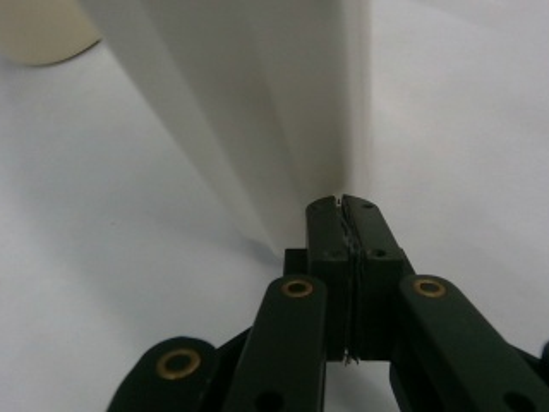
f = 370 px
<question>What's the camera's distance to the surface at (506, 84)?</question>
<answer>Roughly 14.4 centimeters from the viewpoint.</answer>
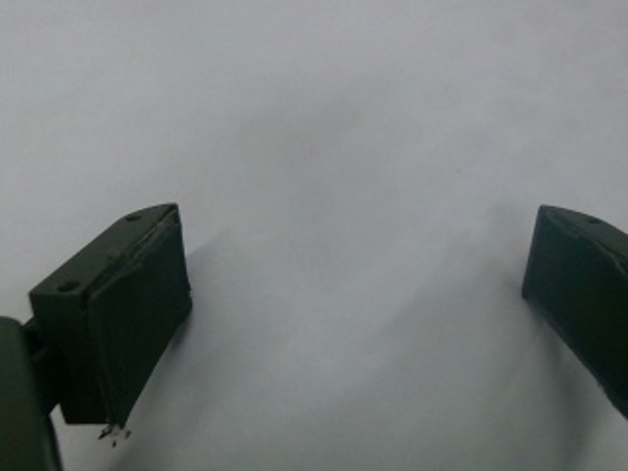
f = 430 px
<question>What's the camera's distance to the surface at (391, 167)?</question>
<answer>Roughly 11.8 centimeters from the viewpoint.</answer>
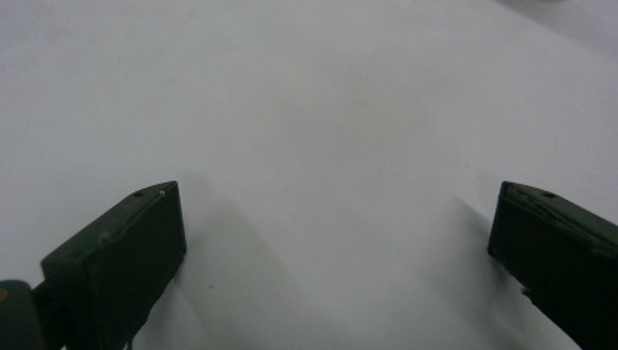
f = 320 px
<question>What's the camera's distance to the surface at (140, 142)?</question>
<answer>Roughly 11.4 centimeters from the viewpoint.</answer>
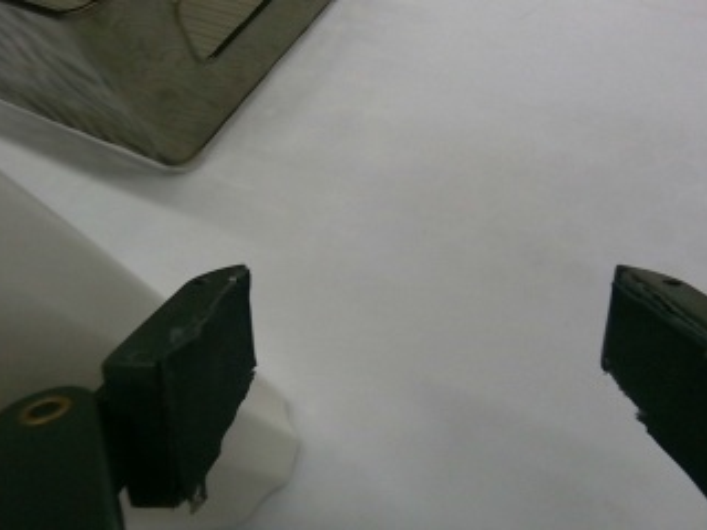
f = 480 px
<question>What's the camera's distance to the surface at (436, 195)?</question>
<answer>Roughly 19.6 centimeters from the viewpoint.</answer>
